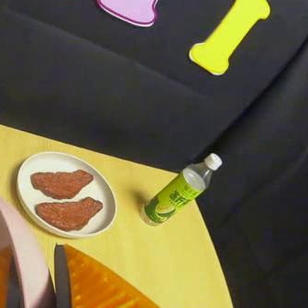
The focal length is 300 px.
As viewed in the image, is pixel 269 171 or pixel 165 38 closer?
pixel 165 38

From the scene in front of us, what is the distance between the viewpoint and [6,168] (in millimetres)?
486

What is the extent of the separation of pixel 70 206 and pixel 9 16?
1.408ft

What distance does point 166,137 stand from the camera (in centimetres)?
94.8

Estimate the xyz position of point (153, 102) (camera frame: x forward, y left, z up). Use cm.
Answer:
(80.9, -0.2, 15.8)

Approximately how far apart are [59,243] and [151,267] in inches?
7.54

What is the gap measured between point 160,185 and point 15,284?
2.152 ft

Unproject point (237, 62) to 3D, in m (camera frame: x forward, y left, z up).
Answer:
(0.840, -0.267, 0.293)

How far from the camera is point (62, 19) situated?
52.6cm

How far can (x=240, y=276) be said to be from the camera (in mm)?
1024

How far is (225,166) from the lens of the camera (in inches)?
43.46

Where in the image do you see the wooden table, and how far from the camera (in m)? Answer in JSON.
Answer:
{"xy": [0, 155], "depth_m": 0.499}

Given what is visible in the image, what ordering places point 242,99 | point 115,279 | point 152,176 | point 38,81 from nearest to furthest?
1. point 115,279
2. point 38,81
3. point 152,176
4. point 242,99

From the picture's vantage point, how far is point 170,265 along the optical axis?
0.569 m

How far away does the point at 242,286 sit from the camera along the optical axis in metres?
1.009

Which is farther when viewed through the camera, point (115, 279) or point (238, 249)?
point (238, 249)

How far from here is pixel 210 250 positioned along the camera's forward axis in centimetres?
68.0

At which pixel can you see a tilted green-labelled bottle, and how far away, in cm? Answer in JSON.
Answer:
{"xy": [180, 190], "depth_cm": 57.6}

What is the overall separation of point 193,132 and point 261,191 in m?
0.353
